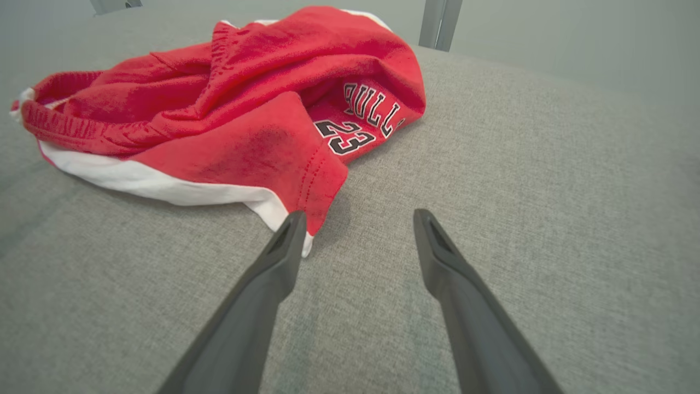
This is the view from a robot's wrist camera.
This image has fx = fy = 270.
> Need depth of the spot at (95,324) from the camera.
Roughly 12.8 cm.
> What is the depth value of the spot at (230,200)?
Roughly 14.9 cm.
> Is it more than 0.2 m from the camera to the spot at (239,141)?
Nope.
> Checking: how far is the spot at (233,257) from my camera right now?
Roughly 14.2 cm.
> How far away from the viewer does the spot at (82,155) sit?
Roughly 17.1 cm.
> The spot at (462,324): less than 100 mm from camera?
Yep.
